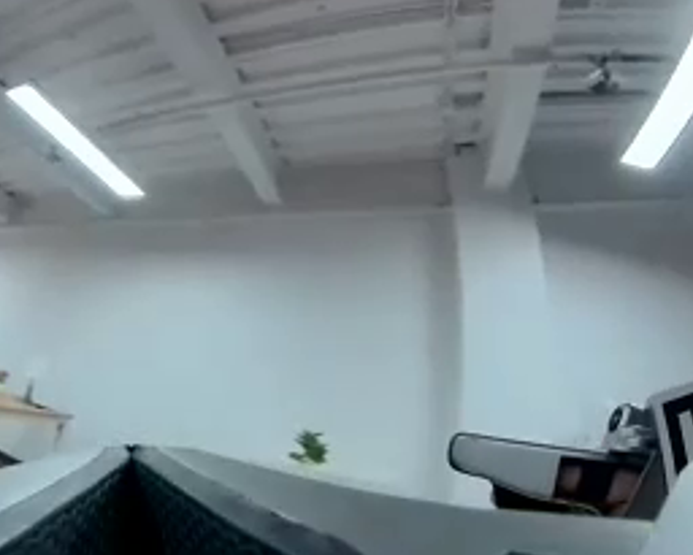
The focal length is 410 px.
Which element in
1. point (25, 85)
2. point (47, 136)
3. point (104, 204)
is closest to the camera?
point (25, 85)

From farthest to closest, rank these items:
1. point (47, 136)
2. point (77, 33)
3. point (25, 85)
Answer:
point (47, 136), point (77, 33), point (25, 85)

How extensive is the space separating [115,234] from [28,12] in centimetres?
227.4

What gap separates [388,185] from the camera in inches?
126.97

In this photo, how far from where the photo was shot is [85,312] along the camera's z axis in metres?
3.212

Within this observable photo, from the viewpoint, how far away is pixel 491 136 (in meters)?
2.679

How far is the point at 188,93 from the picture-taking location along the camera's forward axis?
94.71 inches

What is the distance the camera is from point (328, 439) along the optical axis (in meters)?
2.816

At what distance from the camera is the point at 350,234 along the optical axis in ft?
10.512

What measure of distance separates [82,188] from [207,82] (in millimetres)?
1896

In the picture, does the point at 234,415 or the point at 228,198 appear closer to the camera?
the point at 234,415

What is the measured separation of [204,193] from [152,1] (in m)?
2.057

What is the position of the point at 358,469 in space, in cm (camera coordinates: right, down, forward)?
(14.3, 123.9, 275.4)

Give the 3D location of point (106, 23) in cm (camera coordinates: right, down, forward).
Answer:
(-119.9, -145.2, 175.5)

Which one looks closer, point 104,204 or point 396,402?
point 396,402

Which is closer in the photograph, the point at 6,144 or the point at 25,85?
the point at 25,85

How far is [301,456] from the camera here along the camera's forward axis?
231.7 centimetres

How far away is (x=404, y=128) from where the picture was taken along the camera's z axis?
9.548ft

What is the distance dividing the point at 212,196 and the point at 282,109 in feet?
3.609

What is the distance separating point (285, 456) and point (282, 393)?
42.6cm

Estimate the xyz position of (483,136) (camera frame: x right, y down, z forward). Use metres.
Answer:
(0.973, -0.916, 2.940)

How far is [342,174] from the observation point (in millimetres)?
3272

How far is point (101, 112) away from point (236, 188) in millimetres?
1296
